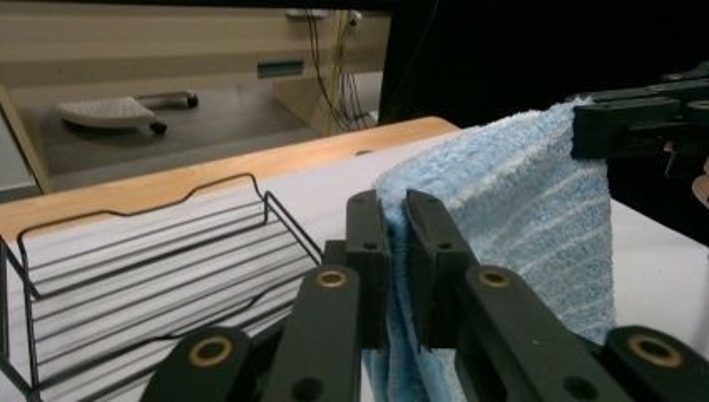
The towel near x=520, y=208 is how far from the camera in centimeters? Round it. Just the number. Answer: 15
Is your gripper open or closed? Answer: Nearly closed, pinching the fabric.
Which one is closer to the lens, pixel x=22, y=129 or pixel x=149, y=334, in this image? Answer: pixel x=149, y=334
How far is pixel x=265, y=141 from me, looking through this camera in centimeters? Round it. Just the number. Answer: 174
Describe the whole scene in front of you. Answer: A blue striped towel is held up between my gripper and another dark gripper on the right, above a table with a white covering and a wooden edge. A black wire rack stands on the left side of the table. Behind it are a desk panel, some hanging cables and the wheeled base of a chair on a grey floor.
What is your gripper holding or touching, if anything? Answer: My gripper is holding a light blue towel with pale stripes.
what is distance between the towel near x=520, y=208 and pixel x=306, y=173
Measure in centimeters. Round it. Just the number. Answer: 37
